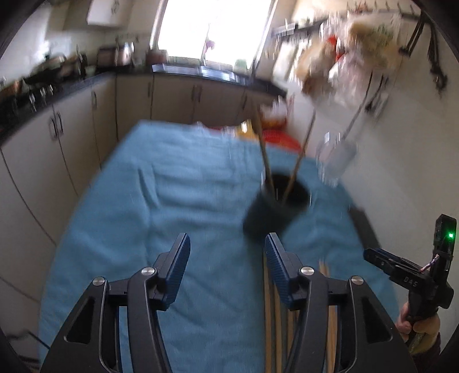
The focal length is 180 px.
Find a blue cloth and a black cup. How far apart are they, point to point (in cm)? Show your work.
Blue cloth: at (171, 179), depth: about 34.0 cm
Black cup: at (266, 217), depth: about 24.4 cm
Offset across the image: about 17.9 cm
Depth offset = 34.0 - 24.4 = 9.6 cm
Distance = sqrt(offset across the image^2 + depth offset^2) = sqrt(17.9^2 + 9.6^2) = 20.3 cm
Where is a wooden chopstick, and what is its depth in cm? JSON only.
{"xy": [292, 179], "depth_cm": 26.2}
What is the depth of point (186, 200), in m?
0.312
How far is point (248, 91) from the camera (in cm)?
124.2
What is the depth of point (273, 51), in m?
1.307
